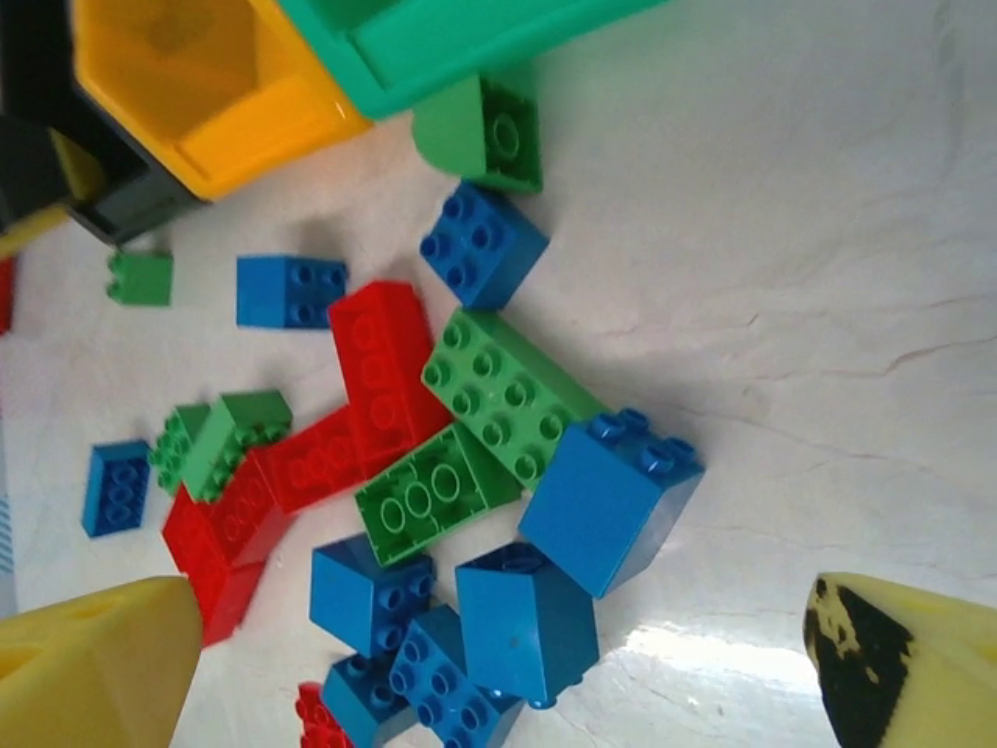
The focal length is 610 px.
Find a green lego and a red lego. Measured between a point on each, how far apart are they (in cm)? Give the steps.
Green lego: pixel (444, 483), depth ≈ 21.8 cm
Red lego: pixel (379, 326), depth ≈ 23.3 cm
Gap across the image ≈ 6.3 cm
Depth gap = 23.3 − 21.8 = 1.5 cm
Total distance = √(gap across the image² + depth gap²) = √(6.3² + 1.5²) = 6.5 cm
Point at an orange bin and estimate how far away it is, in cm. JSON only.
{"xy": [215, 84], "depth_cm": 29.0}
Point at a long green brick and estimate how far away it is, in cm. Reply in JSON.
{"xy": [243, 419], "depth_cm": 28.8}
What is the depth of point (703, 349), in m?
0.18
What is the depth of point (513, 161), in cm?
20.1
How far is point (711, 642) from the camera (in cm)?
17.9
